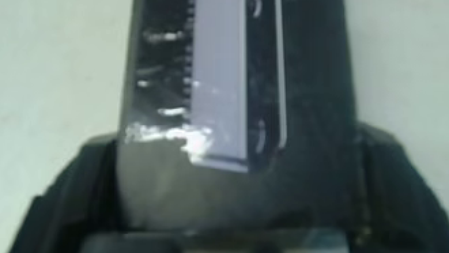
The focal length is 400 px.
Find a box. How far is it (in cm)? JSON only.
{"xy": [238, 133], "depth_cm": 9.1}
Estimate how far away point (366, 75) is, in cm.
15.0
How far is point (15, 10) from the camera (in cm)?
15.8
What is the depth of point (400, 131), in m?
0.14
